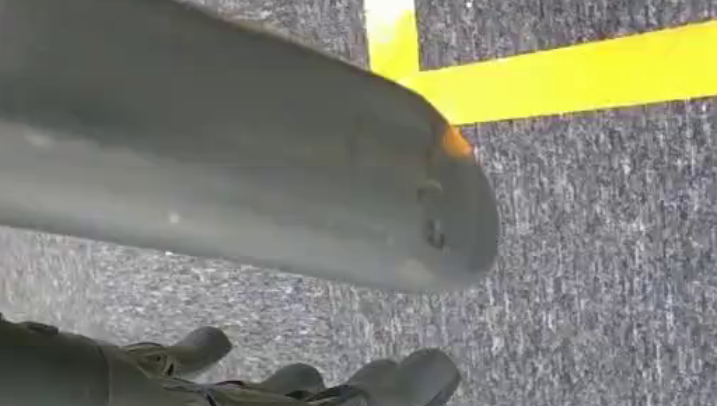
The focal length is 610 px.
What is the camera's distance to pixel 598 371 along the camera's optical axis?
1.888ft

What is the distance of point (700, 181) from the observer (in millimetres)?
515

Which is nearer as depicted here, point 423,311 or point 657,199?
point 657,199

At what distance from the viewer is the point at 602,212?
556mm

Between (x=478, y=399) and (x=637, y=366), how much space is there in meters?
0.160

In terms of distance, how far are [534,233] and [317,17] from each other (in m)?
0.332

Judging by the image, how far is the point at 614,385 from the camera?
569 millimetres

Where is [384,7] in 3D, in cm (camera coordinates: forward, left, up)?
(64.2, -2.5, 20.4)

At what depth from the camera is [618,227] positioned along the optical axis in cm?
55.2

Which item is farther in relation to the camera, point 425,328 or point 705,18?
point 425,328

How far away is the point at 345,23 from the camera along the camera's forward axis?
667 mm

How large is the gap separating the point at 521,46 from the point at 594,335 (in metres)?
0.272

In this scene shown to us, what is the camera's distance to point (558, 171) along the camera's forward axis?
1.876 ft

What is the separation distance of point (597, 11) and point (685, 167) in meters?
0.148

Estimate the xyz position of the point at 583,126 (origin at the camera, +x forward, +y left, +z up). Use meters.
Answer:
(0.556, -0.195, 0.067)

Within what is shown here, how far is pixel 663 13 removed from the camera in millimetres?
514

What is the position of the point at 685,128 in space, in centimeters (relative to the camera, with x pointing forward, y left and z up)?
(51.6, -26.1, 6.0)

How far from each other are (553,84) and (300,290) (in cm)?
37.7

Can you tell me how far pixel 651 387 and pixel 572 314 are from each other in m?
0.087

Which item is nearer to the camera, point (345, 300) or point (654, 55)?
point (654, 55)

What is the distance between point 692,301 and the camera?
52.9 centimetres
